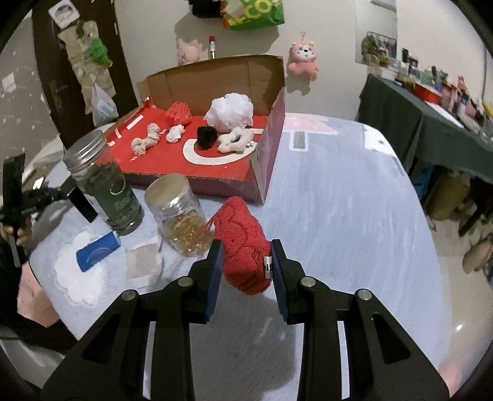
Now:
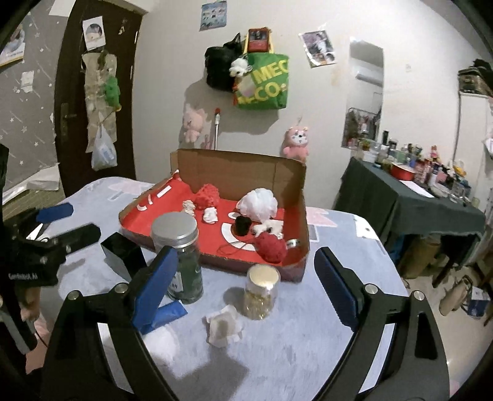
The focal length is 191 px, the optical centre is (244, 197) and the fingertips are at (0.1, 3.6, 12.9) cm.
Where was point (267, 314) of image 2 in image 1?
[202, 248]
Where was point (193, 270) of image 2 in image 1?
[107, 191]
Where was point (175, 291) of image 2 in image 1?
[104, 220]
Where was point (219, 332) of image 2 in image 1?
[137, 267]
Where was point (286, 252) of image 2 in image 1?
[245, 161]
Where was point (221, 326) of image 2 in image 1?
[139, 260]
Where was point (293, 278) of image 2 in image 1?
[253, 198]
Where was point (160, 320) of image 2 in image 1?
[95, 255]
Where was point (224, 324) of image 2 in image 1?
[143, 258]
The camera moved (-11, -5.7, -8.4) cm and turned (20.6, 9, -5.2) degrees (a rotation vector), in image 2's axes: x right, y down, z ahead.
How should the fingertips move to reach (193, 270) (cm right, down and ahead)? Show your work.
Match in image 1: (107, 191)
Lens distortion: too large to triangulate
Estimated depth ≈ 22.2 cm
Right of the camera ≈ -6.5 cm
Down from the camera ≈ 9.2 cm
From the fingertips = (right, down, depth) - fingertips = (-6.5, 9.2, 22.2) - (0.1, 3.6, 12.9) = (-6.6, 5.6, 9.3) cm
Between the fingers? no
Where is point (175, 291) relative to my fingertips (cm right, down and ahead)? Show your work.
Match in image 1: (104, 220)
Lens distortion: too large to triangulate
Estimated depth ≈ 22.6 cm
Right of the camera ≈ -9.5 cm
Down from the camera ≈ 12.8 cm
From the fingertips = (right, down, depth) - fingertips = (-9.5, 12.8, 22.6) - (0.1, 3.6, 12.9) = (-9.6, 9.2, 9.7) cm
Between the fingers? no
